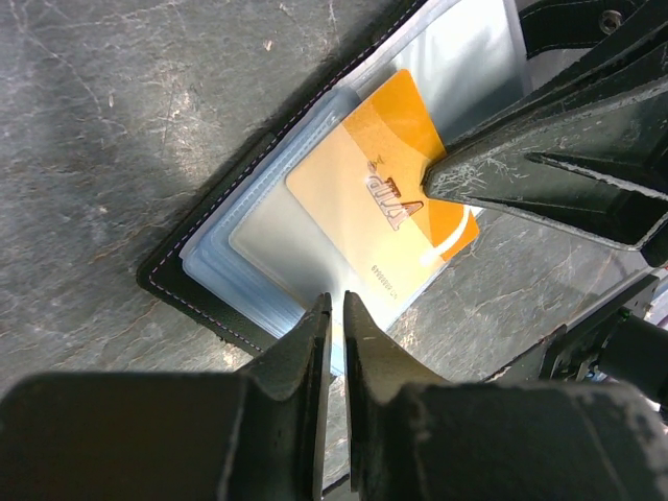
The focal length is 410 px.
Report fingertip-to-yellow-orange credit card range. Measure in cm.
4.5
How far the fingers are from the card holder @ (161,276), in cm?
6.0
